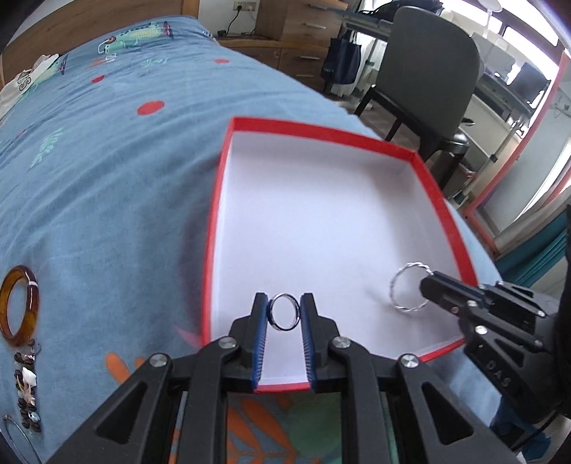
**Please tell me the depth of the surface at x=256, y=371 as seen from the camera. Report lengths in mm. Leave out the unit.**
66

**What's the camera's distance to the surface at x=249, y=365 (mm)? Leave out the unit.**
66

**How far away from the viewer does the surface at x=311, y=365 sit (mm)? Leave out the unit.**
68

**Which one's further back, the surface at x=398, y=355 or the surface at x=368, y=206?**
surface at x=368, y=206

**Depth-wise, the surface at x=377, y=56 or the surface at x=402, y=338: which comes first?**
surface at x=402, y=338

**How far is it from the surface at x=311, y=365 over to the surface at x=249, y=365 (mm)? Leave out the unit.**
22

